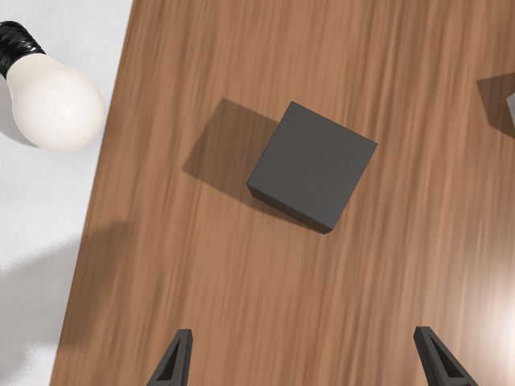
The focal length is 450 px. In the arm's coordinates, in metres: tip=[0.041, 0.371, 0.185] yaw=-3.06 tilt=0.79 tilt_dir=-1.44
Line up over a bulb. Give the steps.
Bulb: pixel (48, 94)
Going straight down, the gripper lands at: (293, 293)
Gap right in the image: about -0.118 m
Gap up in the image: about 0.100 m
Image right, in the arm's axes = (cos(yaw), sin(yaw)) = (cos(-3.06), sin(-3.06)) = (-0.997, -0.082)
Image up, in the arm's axes = (-sin(yaw), cos(yaw)) = (0.082, -0.997)
Move = gap right * image right + gap up * image up = -0.118 * (-0.997, -0.082) + 0.100 * (0.082, -0.997) = (0.126, -0.090) m
Goal = tip + move = (0.041, 0.371) + (0.126, -0.090) = (0.167, 0.281) m
Distance to move = sqrt(0.126^2 + (-0.090)^2) = 0.155 m
Lined up before the move (within 0.02 m)? 0.155 >= 0.02, so no
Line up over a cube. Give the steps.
Cube: pixel (311, 168)
Going straight down, the gripper lands at: (293, 293)
Gap right in the image: about 0.008 m
Gap up in the image: about 0.060 m
Image right, in the arm's axes = (cos(yaw), sin(yaw)) = (cos(-3.06), sin(-3.06)) = (-0.997, -0.082)
Image up, in the arm's axes = (-sin(yaw), cos(yaw)) = (0.082, -0.997)
Move = gap right * image right + gap up * image up = 0.008 * (-0.997, -0.082) + 0.060 * (0.082, -0.997) = (-0.003, -0.060) m
Goal = tip + move = (0.041, 0.371) + (-0.003, -0.060) = (0.038, 0.311) m
Distance to move = sqrt((-0.003)^2 + (-0.060)^2) = 0.060 m
Lined up before the move (within 0.02 m)? 0.060 >= 0.02, so no
